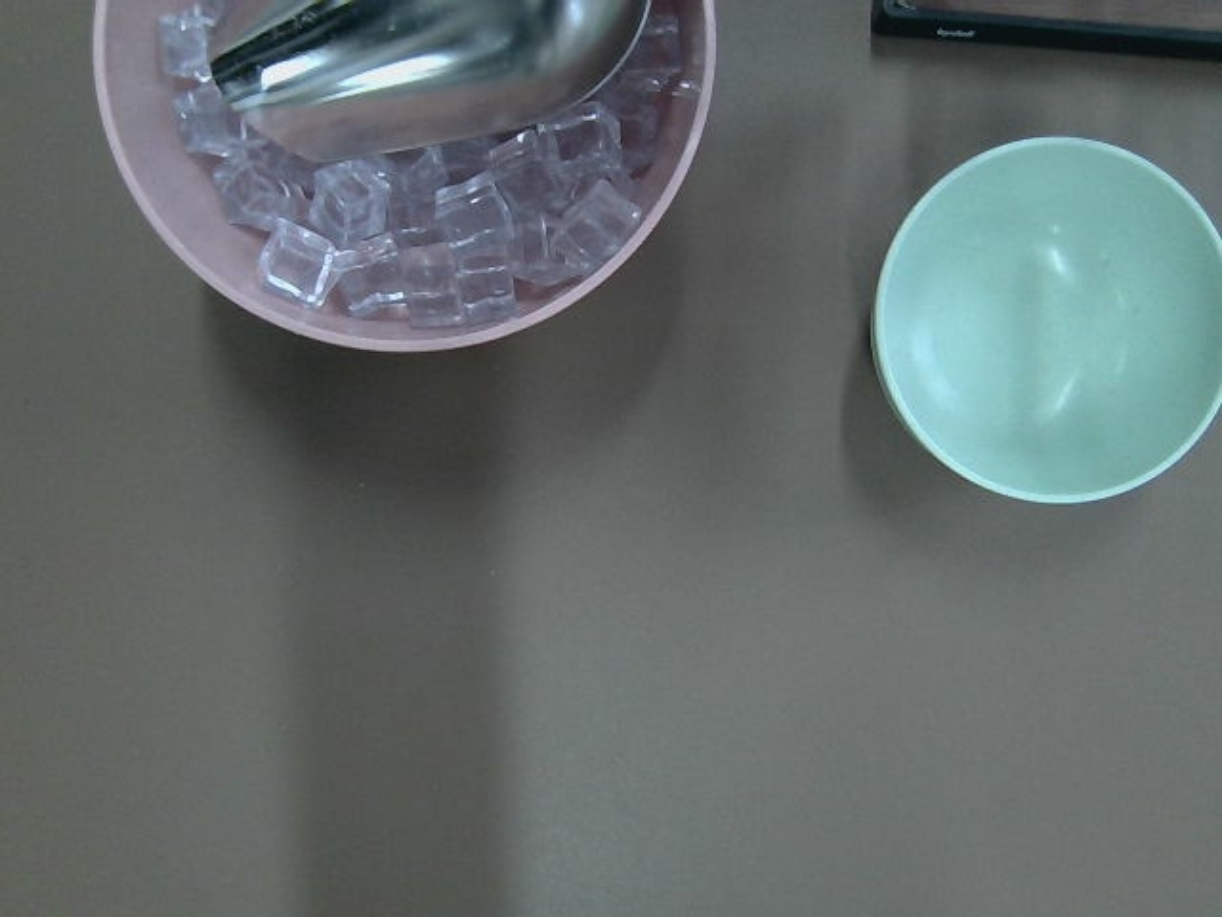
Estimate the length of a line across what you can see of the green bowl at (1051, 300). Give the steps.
Physical size ≈ 13.6 cm
Edges: (1047, 138), (1047, 501)
Size in pixels = 501 − 138 = 363 px
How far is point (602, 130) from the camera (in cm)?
32.0
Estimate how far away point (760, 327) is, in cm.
38.5
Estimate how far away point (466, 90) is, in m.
0.29
